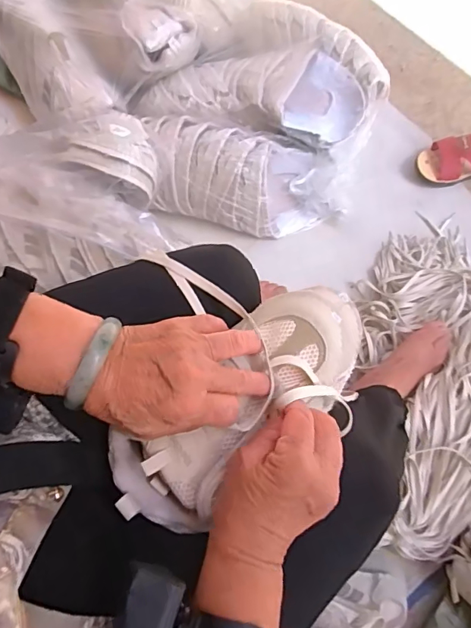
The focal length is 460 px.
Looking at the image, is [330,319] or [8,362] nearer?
[8,362]

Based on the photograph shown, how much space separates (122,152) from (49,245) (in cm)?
20.3

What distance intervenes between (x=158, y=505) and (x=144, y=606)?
0.315 ft

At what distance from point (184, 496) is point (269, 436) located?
0.261 ft

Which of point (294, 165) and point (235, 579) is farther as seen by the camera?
point (294, 165)

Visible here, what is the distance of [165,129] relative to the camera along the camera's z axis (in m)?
0.76

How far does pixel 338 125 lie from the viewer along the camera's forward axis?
2.590ft

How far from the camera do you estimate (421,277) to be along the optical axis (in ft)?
2.62

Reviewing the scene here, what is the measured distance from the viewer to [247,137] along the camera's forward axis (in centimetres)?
75.6

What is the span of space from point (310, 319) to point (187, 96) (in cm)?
59.1

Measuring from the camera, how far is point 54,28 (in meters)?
0.77

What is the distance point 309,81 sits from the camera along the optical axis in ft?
2.67

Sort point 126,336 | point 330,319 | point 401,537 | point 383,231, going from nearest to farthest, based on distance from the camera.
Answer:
point 126,336, point 330,319, point 401,537, point 383,231

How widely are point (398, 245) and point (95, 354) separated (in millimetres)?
725

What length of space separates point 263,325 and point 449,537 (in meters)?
0.53

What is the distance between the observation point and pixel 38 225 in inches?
26.19

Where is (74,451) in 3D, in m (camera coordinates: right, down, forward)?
(-0.120, 0.102, 0.348)

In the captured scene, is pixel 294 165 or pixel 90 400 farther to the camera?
pixel 294 165

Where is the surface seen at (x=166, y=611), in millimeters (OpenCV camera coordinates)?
(-38, 163, 263)

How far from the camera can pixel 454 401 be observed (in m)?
0.72

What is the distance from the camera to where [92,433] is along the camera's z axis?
0.38 metres

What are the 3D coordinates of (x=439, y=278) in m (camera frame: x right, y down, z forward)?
(0.356, -0.063, 0.796)

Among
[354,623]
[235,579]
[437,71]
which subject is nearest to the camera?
[235,579]
